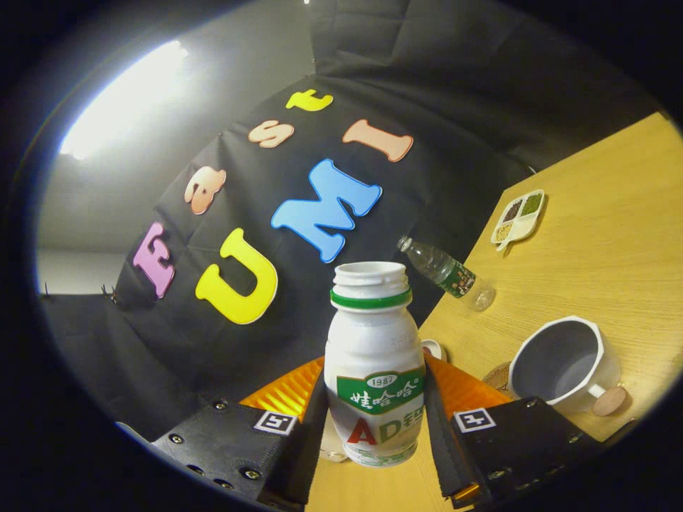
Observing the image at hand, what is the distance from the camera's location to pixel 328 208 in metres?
0.770

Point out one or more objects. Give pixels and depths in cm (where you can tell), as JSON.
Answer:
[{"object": "round coaster", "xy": [496, 375]}, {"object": "wooden table", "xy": [628, 234]}, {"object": "small divided tray", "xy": [519, 217], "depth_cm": 36.7}, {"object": "white cup", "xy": [560, 364]}, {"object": "clear plastic water bottle", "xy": [448, 274]}]

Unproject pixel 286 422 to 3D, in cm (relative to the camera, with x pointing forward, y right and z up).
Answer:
(6.3, -2.4, -6.9)

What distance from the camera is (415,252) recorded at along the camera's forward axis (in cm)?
32.7

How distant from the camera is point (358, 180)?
77.7 centimetres

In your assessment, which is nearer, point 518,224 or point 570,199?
point 570,199

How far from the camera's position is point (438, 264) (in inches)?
12.27

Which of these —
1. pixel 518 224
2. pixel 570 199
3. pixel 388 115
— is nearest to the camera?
pixel 570 199

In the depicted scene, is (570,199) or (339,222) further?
(339,222)

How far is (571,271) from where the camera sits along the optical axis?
0.585 feet

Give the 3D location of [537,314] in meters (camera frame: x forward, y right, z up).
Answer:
(0.200, 0.234, -0.081)

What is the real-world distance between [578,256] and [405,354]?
0.277m

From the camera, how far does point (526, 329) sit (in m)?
0.203

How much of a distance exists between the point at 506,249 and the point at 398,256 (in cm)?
36.9

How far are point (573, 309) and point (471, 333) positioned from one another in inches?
7.06

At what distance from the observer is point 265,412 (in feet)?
0.224

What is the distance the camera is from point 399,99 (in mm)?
779

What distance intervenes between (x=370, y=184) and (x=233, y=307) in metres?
0.676
